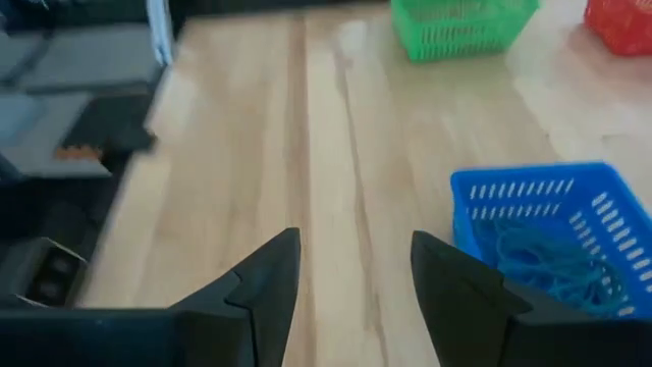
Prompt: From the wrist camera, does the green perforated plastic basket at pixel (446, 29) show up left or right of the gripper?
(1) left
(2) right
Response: 2

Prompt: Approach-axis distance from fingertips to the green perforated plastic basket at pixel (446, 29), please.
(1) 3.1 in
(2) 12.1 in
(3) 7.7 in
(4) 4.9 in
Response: 2

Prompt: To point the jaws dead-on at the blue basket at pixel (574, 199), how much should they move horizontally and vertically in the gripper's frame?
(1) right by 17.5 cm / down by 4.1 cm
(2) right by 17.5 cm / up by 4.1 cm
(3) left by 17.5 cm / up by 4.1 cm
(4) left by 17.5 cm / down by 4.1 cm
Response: 1

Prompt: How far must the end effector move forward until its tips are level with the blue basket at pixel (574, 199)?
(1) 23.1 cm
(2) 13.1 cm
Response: 2

